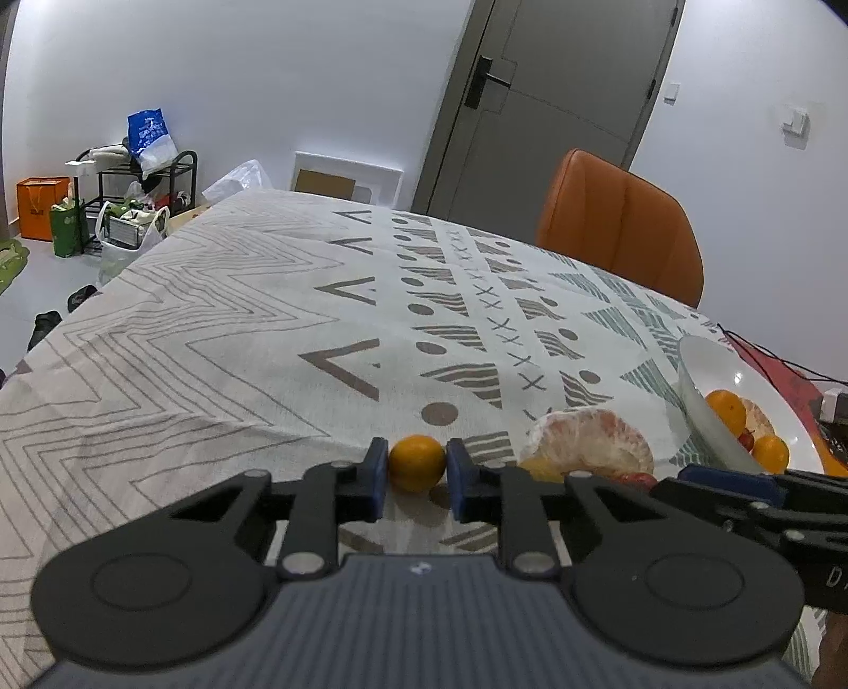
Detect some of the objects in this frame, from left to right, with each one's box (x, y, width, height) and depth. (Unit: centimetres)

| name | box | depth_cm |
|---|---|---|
| black metal cart | [73, 149, 125, 103] | 135.3 |
| white plastic bag | [95, 202, 75, 84] | 116.0 |
| blue plastic bag | [128, 109, 50, 70] | 117.3 |
| white plastic bag | [137, 135, 42, 45] | 120.9 |
| white plastic bag | [202, 160, 72, 45] | 130.5 |
| gray door | [427, 0, 255, 243] | 123.4 |
| brown leather chair | [537, 149, 166, 158] | 67.7 |
| red fruit | [617, 472, 42, 19] | 16.9 |
| white bowl | [678, 336, 145, 137] | 30.6 |

